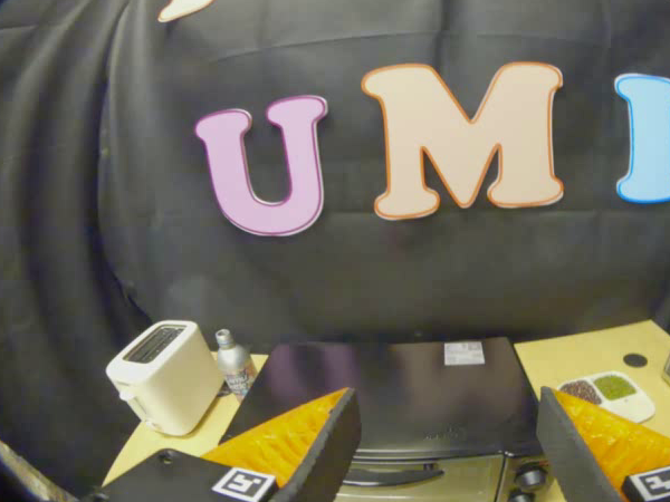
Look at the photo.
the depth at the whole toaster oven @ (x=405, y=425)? 32.2 cm.
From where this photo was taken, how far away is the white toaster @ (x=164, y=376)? 53.9 cm from the camera.
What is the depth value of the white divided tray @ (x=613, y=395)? Around 44.5 cm.
